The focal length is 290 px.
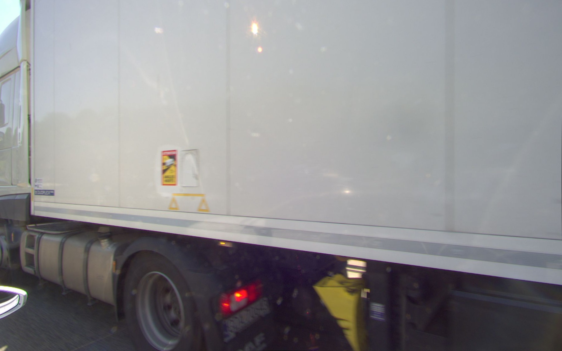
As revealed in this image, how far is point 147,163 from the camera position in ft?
7.27

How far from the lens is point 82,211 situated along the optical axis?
2702 mm

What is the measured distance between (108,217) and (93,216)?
0.84 ft

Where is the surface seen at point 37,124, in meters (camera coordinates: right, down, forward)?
(-2.91, -0.65, 3.43)

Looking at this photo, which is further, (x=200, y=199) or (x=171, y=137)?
(x=171, y=137)

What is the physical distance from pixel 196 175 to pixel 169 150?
32 cm

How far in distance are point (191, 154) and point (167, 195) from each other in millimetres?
356

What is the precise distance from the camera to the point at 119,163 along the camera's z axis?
2384mm

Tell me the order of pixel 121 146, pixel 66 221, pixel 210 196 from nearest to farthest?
pixel 210 196, pixel 121 146, pixel 66 221

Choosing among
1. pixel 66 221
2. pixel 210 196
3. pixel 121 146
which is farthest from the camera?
pixel 66 221

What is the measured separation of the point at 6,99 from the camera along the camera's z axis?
409cm

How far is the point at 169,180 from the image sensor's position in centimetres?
209

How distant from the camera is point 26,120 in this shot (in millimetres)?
3648

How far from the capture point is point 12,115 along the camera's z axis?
3935 millimetres

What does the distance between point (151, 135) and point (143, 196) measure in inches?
18.0

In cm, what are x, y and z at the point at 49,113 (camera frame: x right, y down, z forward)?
(-249, -70, 308)

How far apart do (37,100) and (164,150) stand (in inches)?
100

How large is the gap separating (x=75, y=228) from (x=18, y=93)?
199 centimetres

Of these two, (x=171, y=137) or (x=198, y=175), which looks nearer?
(x=198, y=175)

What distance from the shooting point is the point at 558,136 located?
1.05 meters

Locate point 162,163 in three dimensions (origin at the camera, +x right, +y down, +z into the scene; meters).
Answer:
(-0.88, -0.12, 2.13)

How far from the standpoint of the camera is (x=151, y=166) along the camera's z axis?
2195 millimetres
